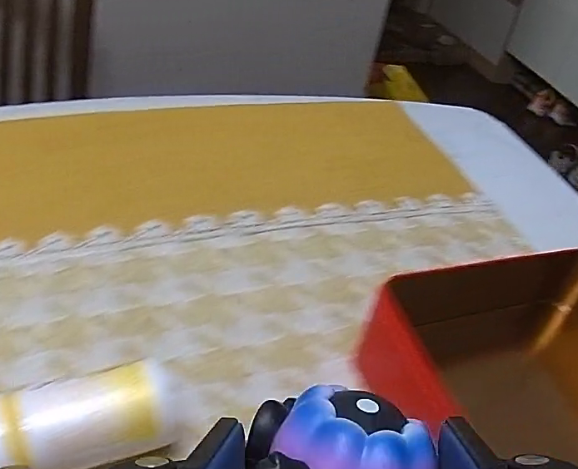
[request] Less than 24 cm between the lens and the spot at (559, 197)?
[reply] no
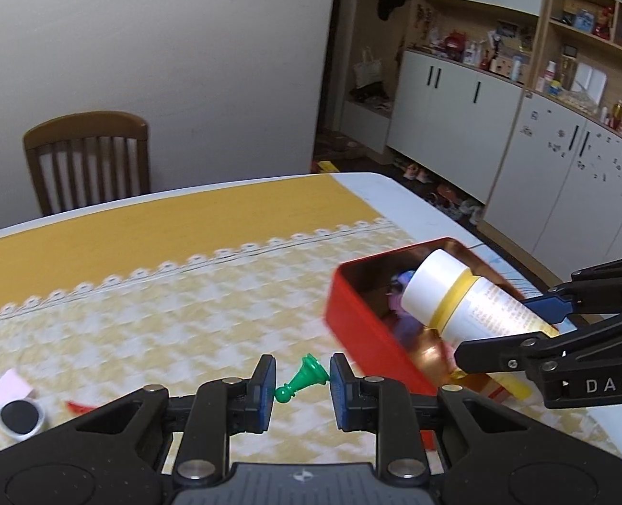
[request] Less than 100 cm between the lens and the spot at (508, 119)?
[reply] no
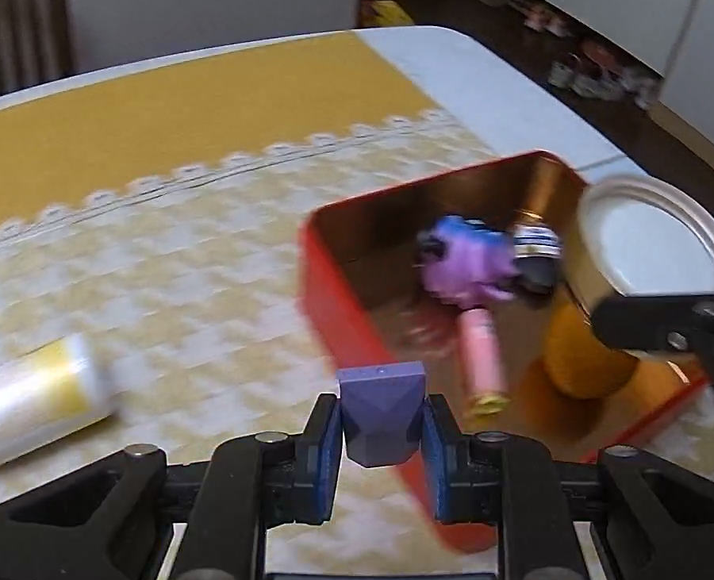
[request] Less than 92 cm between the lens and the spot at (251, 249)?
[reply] yes
